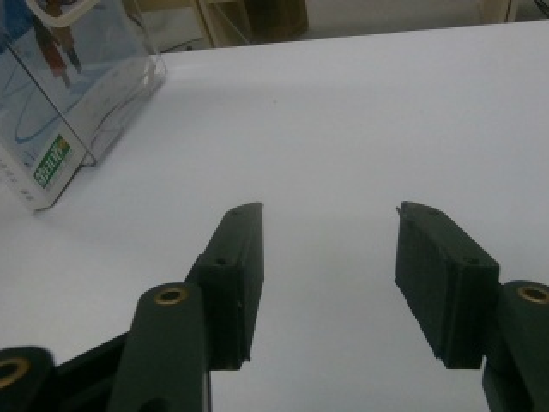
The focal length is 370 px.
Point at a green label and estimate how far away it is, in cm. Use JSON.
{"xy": [59, 150], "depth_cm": 28.4}
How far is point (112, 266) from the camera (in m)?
0.23
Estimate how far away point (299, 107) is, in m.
0.31
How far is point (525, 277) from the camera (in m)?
0.17
